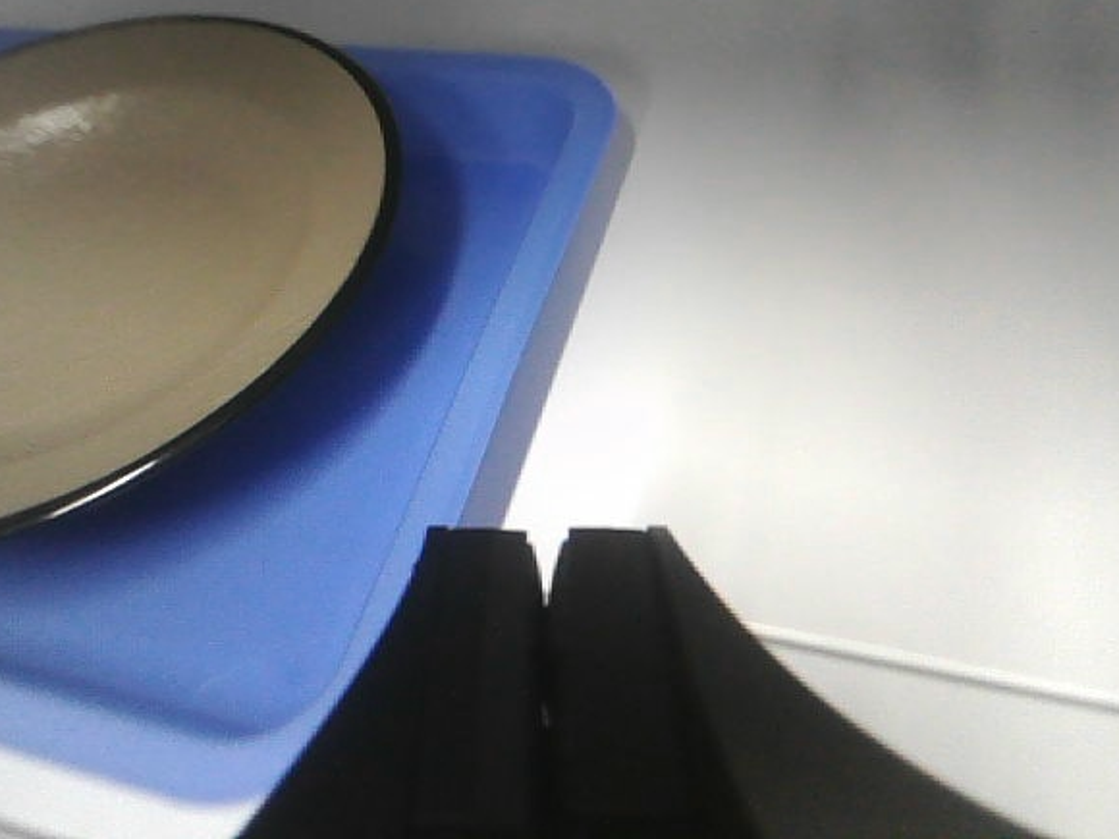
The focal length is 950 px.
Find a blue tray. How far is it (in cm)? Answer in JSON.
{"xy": [159, 641], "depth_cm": 26.4}
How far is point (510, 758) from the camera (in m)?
0.072
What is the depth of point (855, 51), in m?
0.403
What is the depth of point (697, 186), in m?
0.365
